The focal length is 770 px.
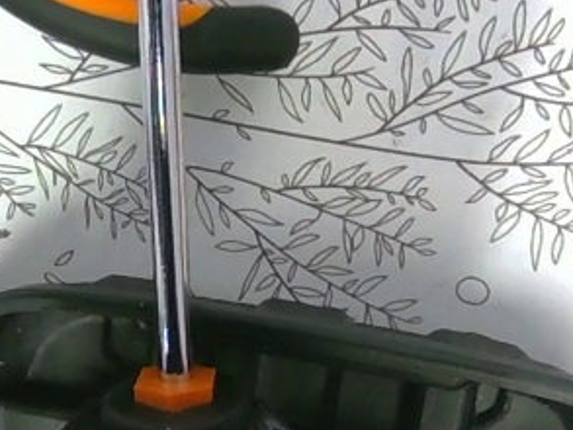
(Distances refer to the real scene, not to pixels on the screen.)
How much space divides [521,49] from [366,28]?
2.8cm

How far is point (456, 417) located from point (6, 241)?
0.100 m

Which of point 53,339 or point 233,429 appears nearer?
point 233,429

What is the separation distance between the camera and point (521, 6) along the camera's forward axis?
150 mm

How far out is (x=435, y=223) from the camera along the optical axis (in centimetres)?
15.6

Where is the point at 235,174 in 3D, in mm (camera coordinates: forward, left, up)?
(157, 11, 8)

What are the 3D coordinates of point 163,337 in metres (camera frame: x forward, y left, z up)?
(0.121, 0.020, -0.020)

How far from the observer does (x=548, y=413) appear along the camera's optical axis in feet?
0.485

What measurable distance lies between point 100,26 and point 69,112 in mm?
26

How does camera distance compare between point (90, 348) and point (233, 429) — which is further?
point (90, 348)

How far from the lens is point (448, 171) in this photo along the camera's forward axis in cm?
15.5

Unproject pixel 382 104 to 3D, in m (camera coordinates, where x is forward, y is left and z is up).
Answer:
(0.154, -0.018, 0.021)

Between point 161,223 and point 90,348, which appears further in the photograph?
point 90,348

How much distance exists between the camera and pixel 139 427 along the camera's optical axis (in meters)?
0.113

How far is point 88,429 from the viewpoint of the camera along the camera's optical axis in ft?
0.385

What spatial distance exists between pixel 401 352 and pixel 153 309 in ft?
0.139

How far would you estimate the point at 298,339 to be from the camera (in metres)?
0.129

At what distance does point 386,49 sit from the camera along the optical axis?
15.2 centimetres

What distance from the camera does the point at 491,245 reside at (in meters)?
0.156

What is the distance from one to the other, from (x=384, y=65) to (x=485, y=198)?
32 millimetres

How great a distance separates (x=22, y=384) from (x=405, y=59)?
0.101 m
